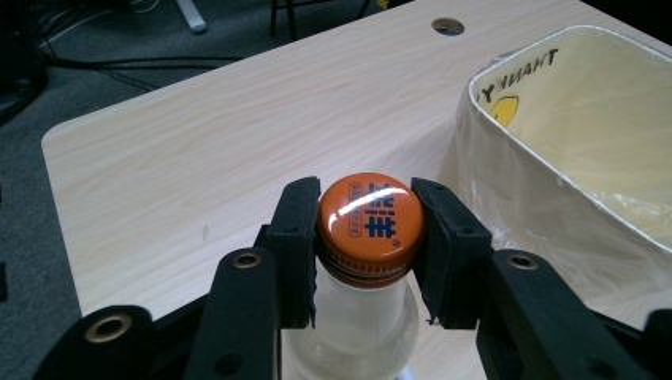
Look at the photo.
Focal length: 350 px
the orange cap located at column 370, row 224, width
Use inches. About 1.0 inches
